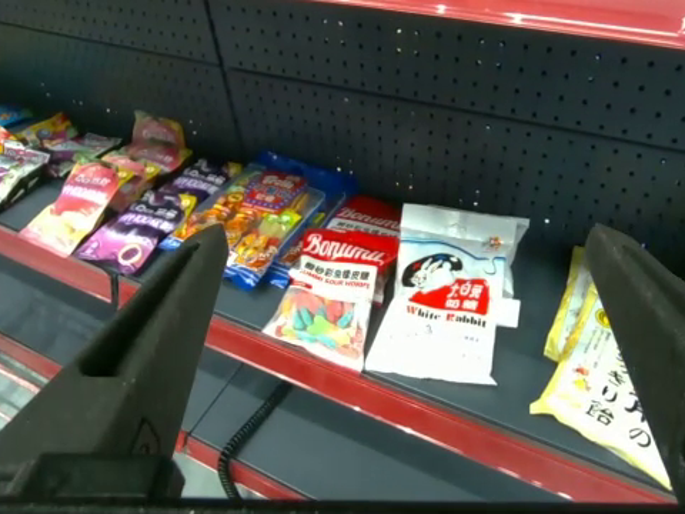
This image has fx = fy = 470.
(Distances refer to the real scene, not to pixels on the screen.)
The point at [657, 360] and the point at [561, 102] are five hundred three millimetres apart.
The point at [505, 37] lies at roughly four hundred ninety-six millimetres from the camera.
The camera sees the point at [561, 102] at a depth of five hundred fifteen millimetres.
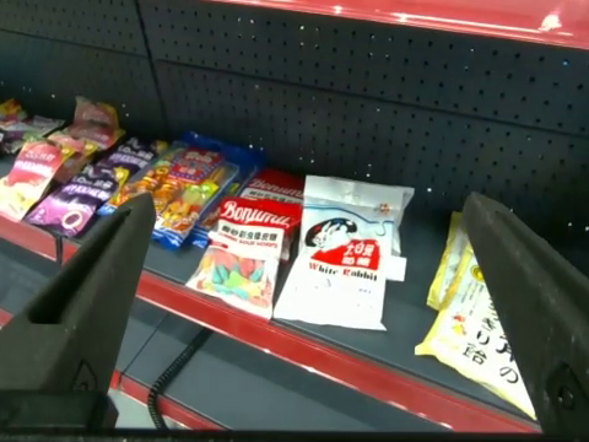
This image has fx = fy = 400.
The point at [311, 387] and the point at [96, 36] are seven hundred ninety-nine millimetres apart.
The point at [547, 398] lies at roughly eighty-six millimetres from the camera.
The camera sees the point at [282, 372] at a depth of eight hundred sixty-nine millimetres.
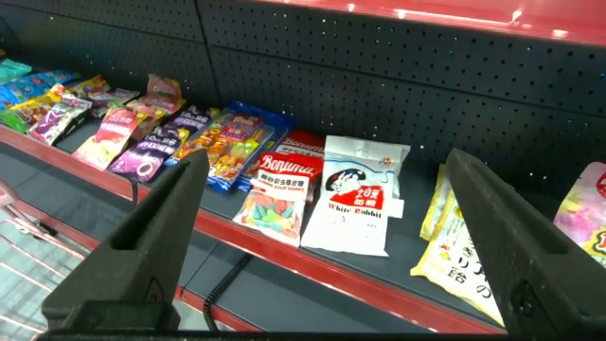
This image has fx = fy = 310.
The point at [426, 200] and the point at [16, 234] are one thousand four hundred ten millimetres apart.
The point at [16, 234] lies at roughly one thousand one hundred thirty-seven millimetres from the camera.
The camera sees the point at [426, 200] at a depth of five hundred eighty millimetres.
